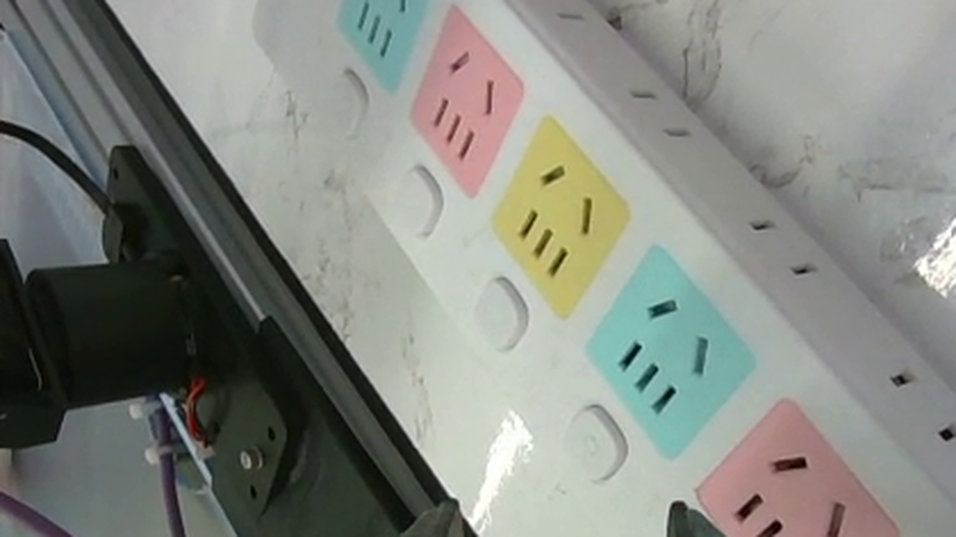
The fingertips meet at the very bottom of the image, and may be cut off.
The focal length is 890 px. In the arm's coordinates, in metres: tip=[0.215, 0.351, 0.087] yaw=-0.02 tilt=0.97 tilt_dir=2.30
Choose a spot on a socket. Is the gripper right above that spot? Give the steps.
Socket: pixel (784, 494)
Going straight down, the gripper lands at: (725, 471)
Gap right in the picture ~ 0.014 m
Gap up in the picture ~ -0.002 m
Picture right, in the arm's axes = (cos(yaw), sin(yaw)) = (cos(-0.02), sin(-0.02)) = (1.000, -0.020)
Picture up, in the arm's axes = (-sin(yaw), cos(yaw)) = (0.020, 1.000)
Move = gap right * picture right + gap up * picture up = 0.014 * (1.000, -0.020) + (-0.002) * (0.020, 1.000) = (0.014, -0.002) m
Goal = tip + move = (0.215, 0.351) + (0.014, -0.002) = (0.229, 0.349) m
Length of the move = sqrt(0.014**2 + (-0.002)**2) = 0.014 m
Lined up (within 0.02 m)? 0.014 < 0.02, so yes
